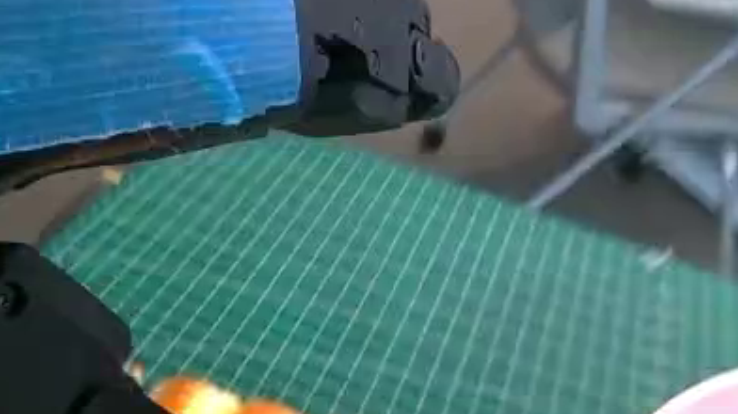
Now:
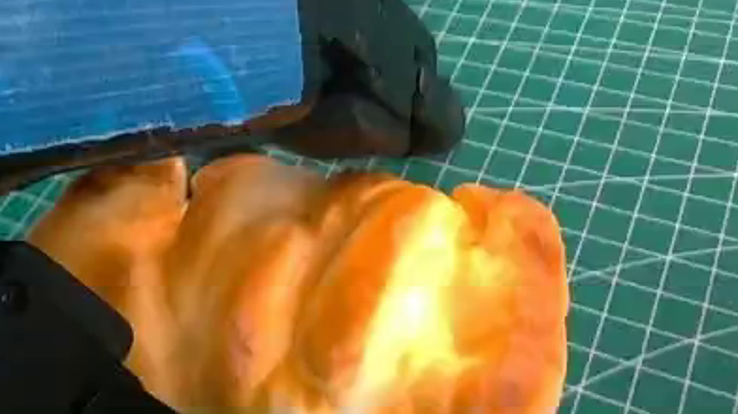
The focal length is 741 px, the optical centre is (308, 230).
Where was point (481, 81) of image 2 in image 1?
[338, 339]
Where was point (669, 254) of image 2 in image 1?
out of view
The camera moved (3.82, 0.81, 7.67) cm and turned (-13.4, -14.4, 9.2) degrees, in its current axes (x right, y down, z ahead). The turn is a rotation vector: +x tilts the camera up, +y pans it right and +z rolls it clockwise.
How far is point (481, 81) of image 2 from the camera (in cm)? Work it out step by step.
Same point in image 1: (338, 339)
Lens distortion: small
With the camera's turn undone = (338, 339) rotated by (13.4, 14.4, -9.2) degrees = (534, 144)
Shift in y = 144 - 81 = 63 px
Pixels from centre = 144 - 230 = -86 px
Depth = (focal length · move down - pixels from centre · move ahead) / shift = (741 · 0.81 - (-86) · 7.67) / 63 = (600.21 - (-659.62)) / 63 = 1259.83 / 63 = 20.0 cm
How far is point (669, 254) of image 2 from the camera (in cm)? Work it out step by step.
Same point in image 1: out of view, so can't triangulate
Estimated depth ≈ 16.4 cm
